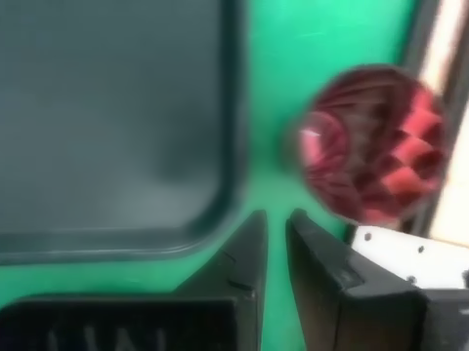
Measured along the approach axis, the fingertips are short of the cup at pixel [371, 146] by 7.5 inches.
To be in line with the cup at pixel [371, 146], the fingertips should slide 3.9 inches right.
